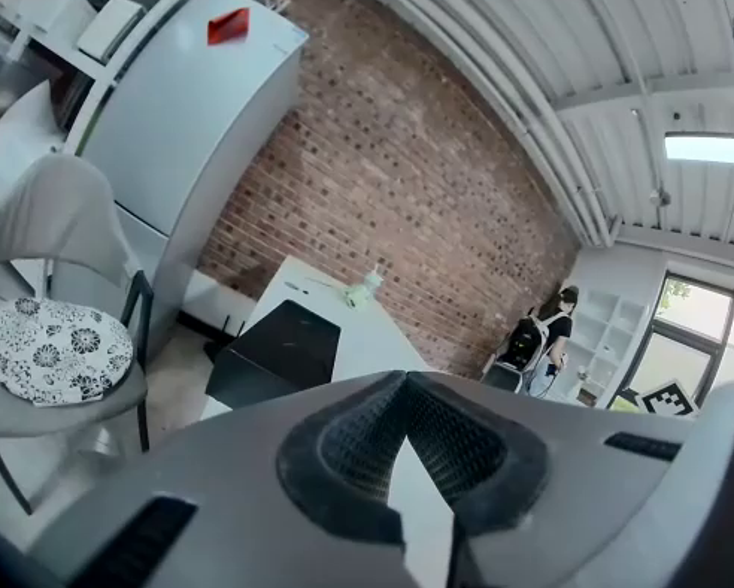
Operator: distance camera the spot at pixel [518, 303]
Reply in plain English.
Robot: 210 cm from the camera.
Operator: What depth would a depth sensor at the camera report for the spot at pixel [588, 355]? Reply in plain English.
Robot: Around 163 cm.
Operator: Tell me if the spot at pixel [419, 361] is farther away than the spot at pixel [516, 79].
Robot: no
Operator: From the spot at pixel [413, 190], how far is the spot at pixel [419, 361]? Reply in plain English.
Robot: Roughly 113 cm.
